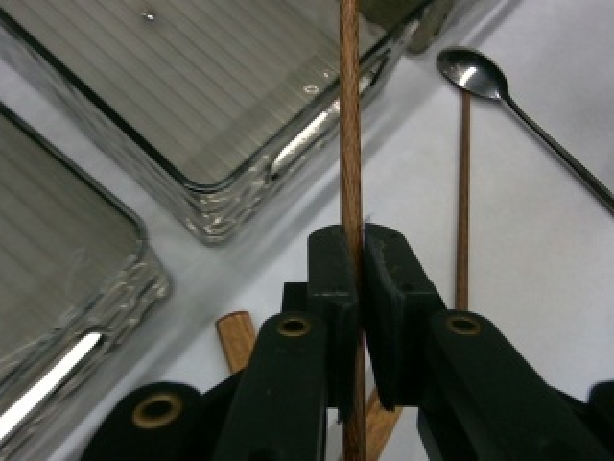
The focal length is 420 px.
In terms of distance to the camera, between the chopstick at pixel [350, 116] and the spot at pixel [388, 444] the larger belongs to the spot at pixel [388, 444].
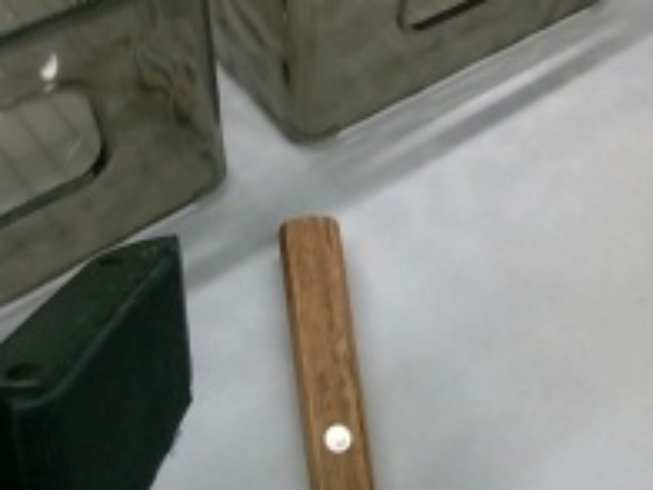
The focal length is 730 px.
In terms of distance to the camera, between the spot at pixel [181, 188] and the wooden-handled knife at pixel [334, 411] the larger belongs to the spot at pixel [181, 188].
